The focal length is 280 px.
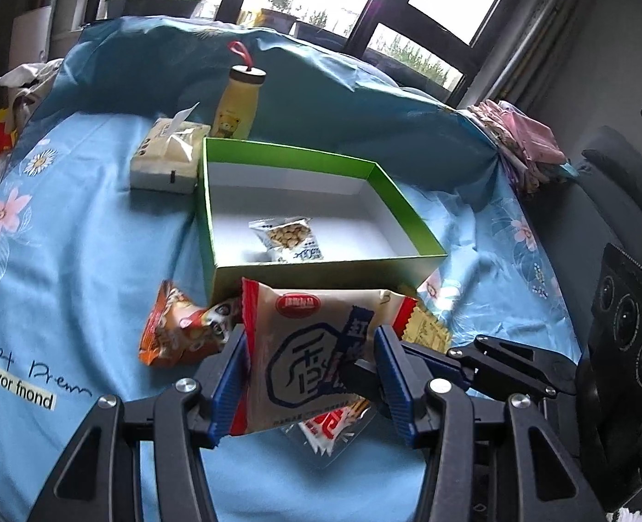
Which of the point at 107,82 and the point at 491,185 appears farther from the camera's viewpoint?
the point at 491,185

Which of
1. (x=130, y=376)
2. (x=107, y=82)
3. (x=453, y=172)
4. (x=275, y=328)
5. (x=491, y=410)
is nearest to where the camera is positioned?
(x=491, y=410)

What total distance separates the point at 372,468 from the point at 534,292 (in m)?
0.643

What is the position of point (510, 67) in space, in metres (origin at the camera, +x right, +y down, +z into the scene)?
(0.918, -0.932, 0.887)

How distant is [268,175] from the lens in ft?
1.237

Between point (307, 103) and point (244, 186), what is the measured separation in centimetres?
27.3

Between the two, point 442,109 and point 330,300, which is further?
point 442,109

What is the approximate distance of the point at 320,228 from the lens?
0.380 metres

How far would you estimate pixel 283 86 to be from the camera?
1.612 ft

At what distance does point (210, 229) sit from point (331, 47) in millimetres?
1248

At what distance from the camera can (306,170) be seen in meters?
0.395

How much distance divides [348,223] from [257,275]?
0.743 feet

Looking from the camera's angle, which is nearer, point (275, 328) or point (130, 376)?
point (275, 328)

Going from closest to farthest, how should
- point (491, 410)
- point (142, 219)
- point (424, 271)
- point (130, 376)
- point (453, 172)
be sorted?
point (491, 410), point (130, 376), point (142, 219), point (424, 271), point (453, 172)

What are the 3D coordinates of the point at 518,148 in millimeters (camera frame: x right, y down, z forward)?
(607, -343, 656)

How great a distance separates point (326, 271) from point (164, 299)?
0.143 m

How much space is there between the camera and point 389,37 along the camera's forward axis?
100.0 centimetres

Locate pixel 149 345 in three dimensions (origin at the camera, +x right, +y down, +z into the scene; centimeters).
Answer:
(-13.0, 6.4, 17.9)

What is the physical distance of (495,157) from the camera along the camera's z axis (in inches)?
27.68

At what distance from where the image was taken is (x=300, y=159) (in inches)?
14.73

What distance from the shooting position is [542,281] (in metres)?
0.575

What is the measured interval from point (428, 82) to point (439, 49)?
0.754 feet

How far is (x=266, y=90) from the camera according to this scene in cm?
48.5
